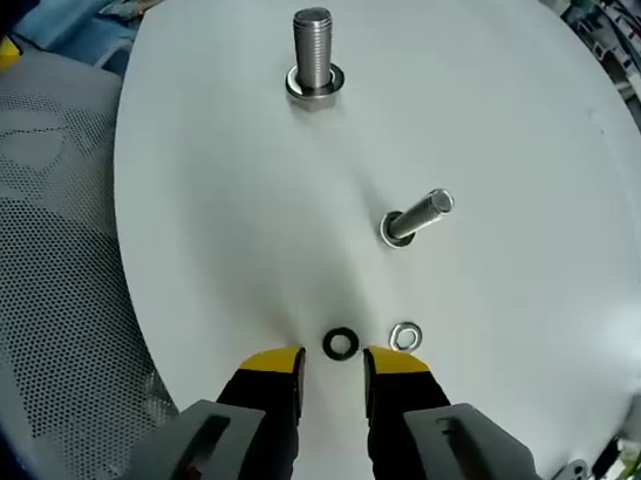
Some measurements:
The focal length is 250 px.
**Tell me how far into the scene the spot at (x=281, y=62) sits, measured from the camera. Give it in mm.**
156 millimetres or so.

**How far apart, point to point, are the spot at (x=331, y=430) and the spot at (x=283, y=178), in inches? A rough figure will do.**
My estimate is 6 inches.

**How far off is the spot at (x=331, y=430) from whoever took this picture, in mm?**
I'd estimate 119 millimetres.

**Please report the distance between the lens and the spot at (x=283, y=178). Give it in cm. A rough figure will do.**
It's roughly 14 centimetres from the lens.

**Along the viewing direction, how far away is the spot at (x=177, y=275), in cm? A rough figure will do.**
It's roughly 13 centimetres from the lens.

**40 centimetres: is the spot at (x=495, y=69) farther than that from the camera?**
No

